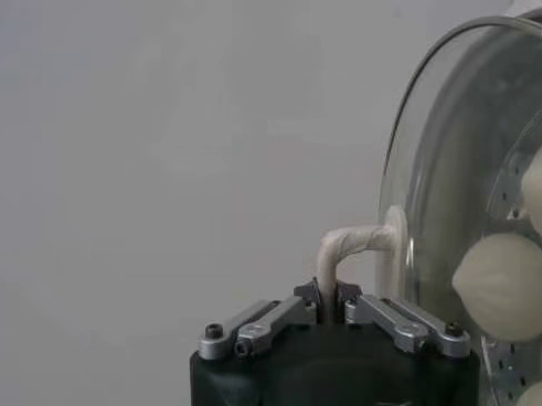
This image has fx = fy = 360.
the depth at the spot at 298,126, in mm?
505

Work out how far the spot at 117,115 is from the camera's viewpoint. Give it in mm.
520

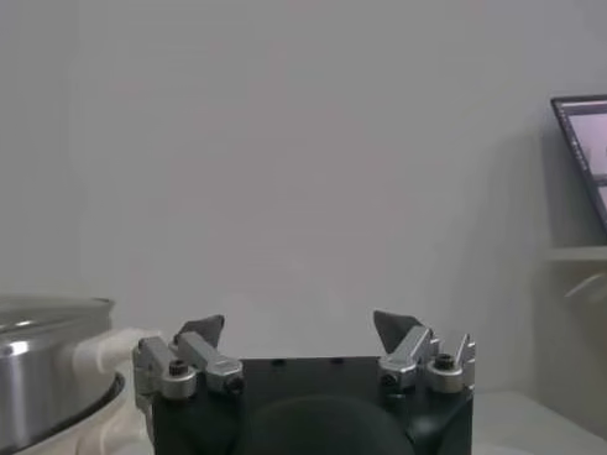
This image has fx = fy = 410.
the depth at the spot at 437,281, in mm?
698

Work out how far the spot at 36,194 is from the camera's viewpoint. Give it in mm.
639

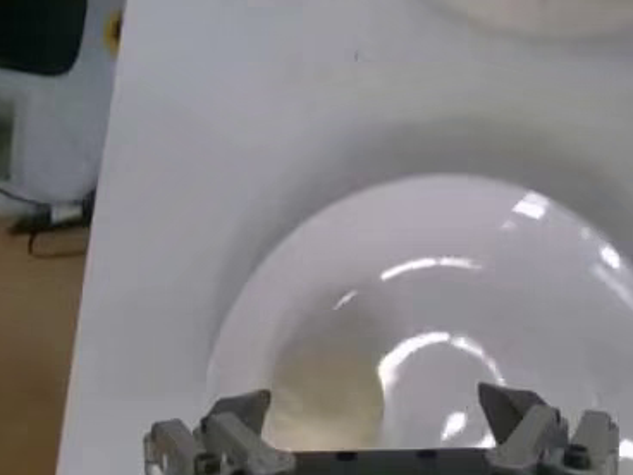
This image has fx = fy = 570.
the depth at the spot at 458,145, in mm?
395

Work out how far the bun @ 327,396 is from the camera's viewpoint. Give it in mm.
360

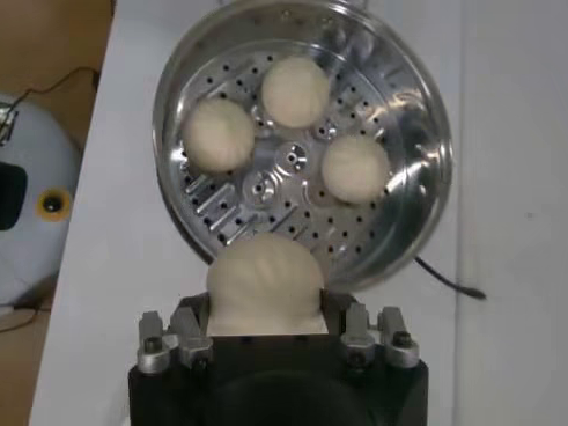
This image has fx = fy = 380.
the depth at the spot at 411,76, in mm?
416

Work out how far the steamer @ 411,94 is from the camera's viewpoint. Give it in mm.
425

